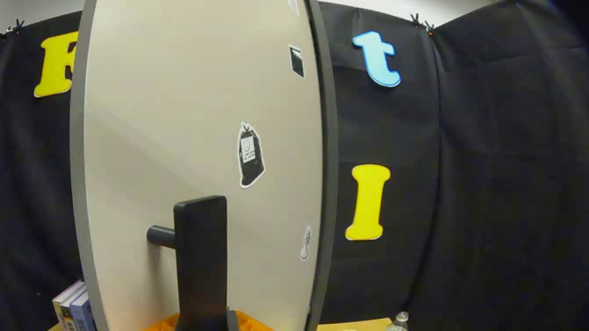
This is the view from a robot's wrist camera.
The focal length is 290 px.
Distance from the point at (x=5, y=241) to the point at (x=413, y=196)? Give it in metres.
1.518
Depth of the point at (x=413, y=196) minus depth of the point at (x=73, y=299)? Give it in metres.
0.599
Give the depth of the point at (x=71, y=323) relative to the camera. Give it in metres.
0.392
